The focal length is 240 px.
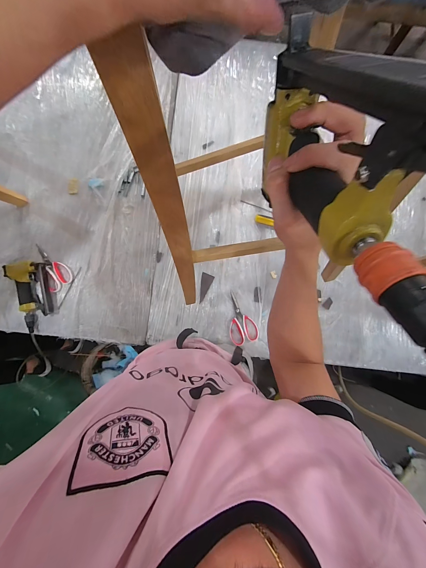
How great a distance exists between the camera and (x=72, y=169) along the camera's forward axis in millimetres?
857

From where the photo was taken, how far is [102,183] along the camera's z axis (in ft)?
2.75

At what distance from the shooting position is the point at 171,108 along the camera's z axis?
915 mm

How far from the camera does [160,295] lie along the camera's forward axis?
2.731 ft

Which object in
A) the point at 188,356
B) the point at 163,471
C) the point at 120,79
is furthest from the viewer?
the point at 188,356

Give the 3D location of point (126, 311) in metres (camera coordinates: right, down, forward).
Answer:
(-0.298, 0.094, 0.819)

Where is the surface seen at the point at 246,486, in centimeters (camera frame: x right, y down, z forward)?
(2.6, 15.4, 18.1)

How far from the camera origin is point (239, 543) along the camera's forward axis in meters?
0.15

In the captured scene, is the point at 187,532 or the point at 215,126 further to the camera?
the point at 215,126

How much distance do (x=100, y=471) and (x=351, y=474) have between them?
8.54 inches

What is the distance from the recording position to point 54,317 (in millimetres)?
828

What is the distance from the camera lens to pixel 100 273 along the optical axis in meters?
0.82

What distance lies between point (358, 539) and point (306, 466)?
51mm

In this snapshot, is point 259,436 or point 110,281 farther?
point 110,281

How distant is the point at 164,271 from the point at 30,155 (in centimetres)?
67.1

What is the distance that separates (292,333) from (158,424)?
0.714 ft

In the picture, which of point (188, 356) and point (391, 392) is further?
point (391, 392)

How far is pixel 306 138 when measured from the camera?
0.20 meters

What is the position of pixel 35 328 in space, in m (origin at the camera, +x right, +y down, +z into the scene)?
(-0.618, 0.155, 0.824)

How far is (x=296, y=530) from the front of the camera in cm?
16.6

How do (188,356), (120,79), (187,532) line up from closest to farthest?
(187,532) → (120,79) → (188,356)

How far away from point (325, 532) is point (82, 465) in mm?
186

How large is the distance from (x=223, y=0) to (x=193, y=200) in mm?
723
